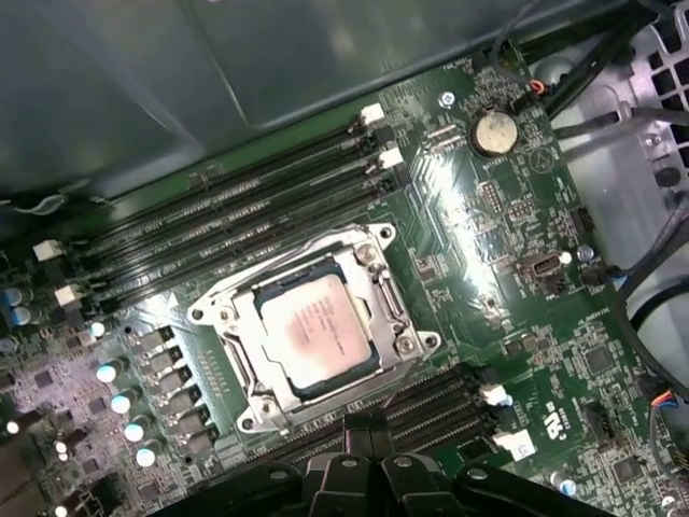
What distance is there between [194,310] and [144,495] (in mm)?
89

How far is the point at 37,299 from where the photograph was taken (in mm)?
190

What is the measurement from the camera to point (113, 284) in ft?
0.62

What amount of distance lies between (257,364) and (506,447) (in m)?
0.12

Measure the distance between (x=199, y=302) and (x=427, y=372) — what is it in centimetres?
11.1

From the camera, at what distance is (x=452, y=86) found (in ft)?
0.66

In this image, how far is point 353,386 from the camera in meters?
0.20

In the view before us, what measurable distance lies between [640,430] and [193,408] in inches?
8.66

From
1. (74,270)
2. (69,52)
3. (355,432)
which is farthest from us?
(74,270)

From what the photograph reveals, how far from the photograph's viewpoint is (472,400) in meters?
0.20

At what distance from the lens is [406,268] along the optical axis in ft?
0.66

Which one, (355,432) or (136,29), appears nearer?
(136,29)

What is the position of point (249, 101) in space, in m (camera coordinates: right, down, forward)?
(-0.034, -0.060, 0.158)

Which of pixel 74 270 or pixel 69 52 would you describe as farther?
pixel 74 270

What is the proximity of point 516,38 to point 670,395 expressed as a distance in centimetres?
18.4

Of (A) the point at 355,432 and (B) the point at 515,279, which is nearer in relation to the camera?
(A) the point at 355,432

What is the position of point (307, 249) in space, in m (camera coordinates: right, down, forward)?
(-0.016, -0.006, 0.196)

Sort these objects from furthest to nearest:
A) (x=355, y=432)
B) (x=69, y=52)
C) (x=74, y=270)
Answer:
1. (x=74, y=270)
2. (x=355, y=432)
3. (x=69, y=52)

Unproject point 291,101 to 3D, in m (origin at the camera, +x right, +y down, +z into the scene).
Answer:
(-0.021, -0.067, 0.176)

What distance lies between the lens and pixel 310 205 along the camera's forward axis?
19.6 centimetres

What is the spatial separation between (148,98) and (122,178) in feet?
0.23

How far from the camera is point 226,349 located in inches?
7.58

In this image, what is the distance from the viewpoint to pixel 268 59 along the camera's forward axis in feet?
0.43
